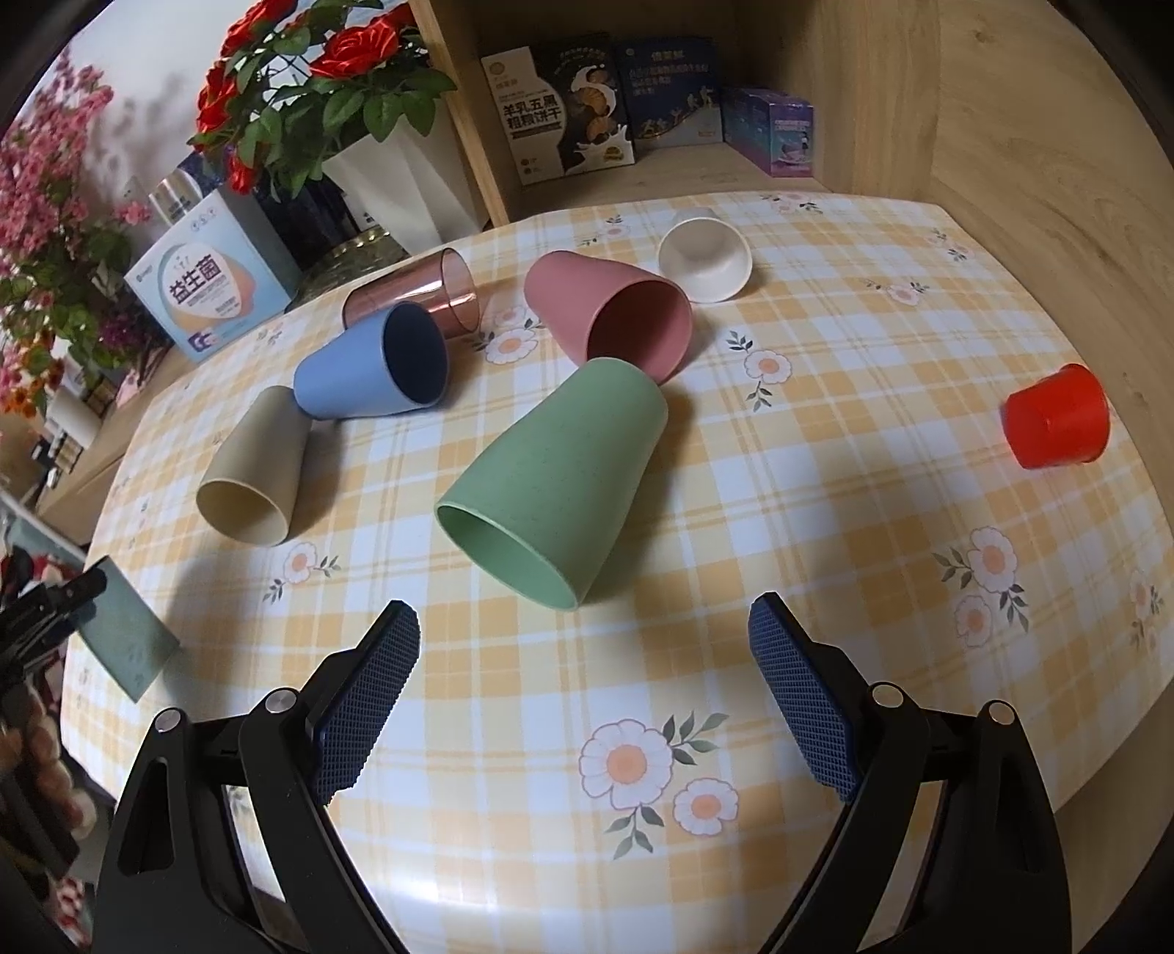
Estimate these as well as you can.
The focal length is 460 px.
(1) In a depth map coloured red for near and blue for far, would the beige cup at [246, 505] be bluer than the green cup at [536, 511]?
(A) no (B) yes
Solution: B
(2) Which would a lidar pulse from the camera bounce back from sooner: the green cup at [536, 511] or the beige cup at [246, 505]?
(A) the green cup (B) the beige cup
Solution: A
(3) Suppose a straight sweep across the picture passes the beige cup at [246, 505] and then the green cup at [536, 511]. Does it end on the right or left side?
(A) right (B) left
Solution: A
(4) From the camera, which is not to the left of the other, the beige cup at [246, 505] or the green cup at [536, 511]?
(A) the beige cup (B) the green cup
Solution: B
